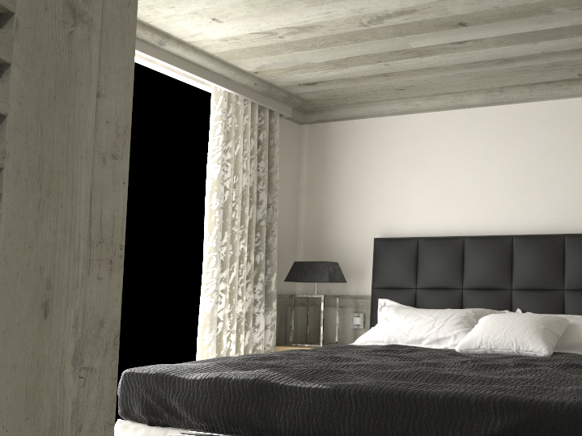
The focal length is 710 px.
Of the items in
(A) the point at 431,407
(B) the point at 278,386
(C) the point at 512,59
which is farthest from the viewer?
(C) the point at 512,59

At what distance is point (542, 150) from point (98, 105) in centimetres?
470

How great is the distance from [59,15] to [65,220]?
0.93 ft

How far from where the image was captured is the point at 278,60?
16.7ft

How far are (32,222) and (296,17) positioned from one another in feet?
11.6

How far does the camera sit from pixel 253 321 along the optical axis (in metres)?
5.72

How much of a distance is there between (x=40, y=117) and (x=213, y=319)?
14.3ft

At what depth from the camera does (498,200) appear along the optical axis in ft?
17.9

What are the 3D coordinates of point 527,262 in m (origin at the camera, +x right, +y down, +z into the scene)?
(1.77, 0.34, 5.13)

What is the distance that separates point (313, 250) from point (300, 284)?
33cm

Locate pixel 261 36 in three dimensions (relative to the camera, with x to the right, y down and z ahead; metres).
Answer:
(-0.18, -1.17, 4.66)

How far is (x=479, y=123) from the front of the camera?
18.4 ft

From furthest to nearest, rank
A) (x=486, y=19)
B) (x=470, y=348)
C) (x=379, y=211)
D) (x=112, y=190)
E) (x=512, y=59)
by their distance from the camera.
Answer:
(x=379, y=211)
(x=512, y=59)
(x=470, y=348)
(x=486, y=19)
(x=112, y=190)

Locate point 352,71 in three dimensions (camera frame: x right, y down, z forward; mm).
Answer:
(457, -1083, 5237)

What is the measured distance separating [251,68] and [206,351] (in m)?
2.09

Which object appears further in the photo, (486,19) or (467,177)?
(467,177)

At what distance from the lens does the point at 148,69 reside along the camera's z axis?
5.16 metres

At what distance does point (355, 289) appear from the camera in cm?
607

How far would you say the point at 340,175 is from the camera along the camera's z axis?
20.6 ft

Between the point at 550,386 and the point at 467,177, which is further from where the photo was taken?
the point at 467,177

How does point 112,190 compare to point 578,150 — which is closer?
point 112,190

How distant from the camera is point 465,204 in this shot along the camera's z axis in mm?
5603

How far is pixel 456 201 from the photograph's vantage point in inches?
222
